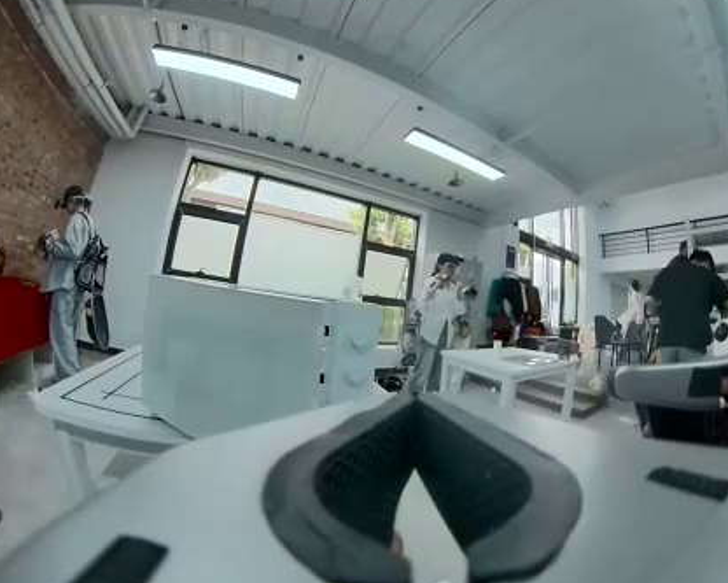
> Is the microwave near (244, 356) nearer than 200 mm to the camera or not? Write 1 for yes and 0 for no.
0
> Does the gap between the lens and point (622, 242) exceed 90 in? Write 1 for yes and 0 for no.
1
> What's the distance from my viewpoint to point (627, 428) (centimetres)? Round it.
164 cm
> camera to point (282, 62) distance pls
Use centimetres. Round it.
178 cm
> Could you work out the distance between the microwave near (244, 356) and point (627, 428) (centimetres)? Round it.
317 cm
